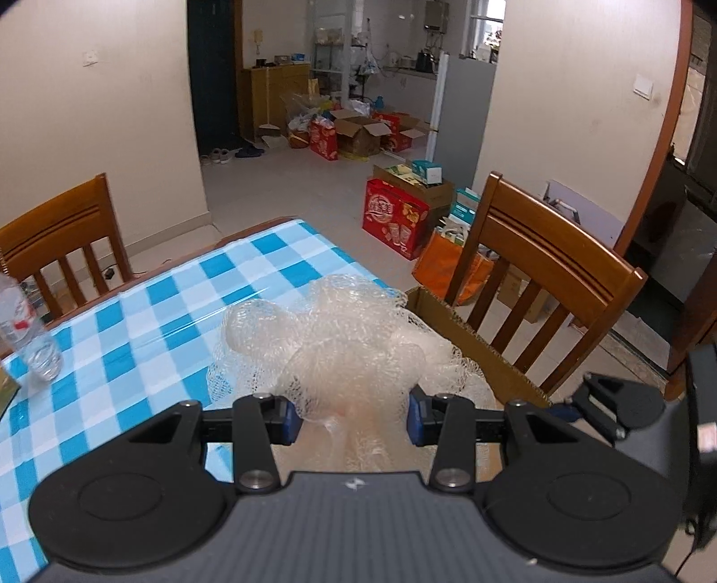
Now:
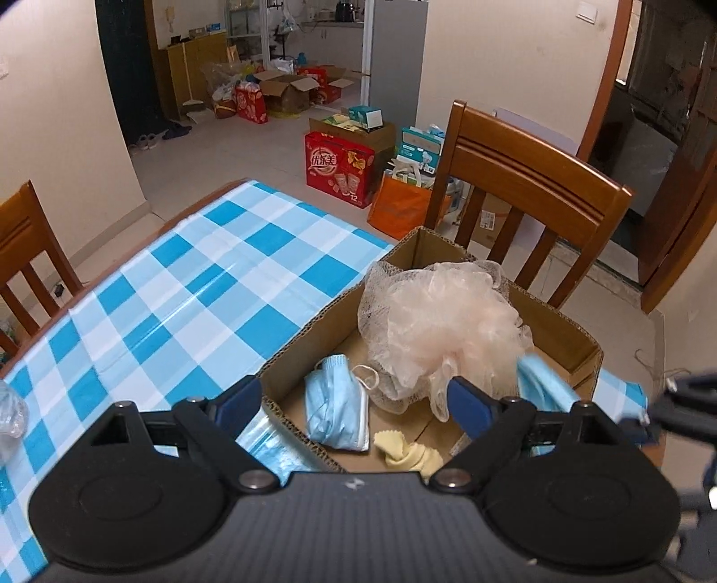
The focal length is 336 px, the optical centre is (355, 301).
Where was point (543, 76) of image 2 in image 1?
[597, 151]
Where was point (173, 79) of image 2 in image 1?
[254, 100]
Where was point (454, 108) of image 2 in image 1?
[489, 179]
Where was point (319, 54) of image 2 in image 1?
[397, 100]
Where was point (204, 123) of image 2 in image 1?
[276, 149]
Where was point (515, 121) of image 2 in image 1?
[566, 195]
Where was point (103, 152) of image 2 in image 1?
[176, 158]
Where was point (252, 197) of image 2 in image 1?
[295, 234]
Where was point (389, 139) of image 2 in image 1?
[445, 197]
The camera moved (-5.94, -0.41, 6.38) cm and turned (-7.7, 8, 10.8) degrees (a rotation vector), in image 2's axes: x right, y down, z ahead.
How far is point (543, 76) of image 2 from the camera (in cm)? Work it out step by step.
In image 1: (597, 151)
Lens distortion: too large to triangulate
Estimated depth ~ 106.0 cm
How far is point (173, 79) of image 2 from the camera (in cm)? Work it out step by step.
In image 1: (254, 100)
Lens distortion: too large to triangulate
Estimated depth ~ 245.0 cm
